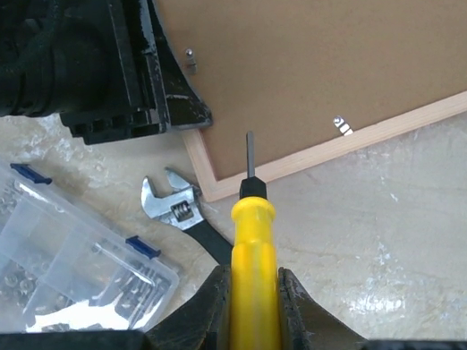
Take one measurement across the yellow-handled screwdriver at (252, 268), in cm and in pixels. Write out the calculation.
True span ≈ 1.5 cm
Opposite edges: (232, 268), (275, 268)
Apparent span = 275 − 232 = 43 px
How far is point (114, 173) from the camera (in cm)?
36.1
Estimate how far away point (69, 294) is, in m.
0.340
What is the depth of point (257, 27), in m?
0.330
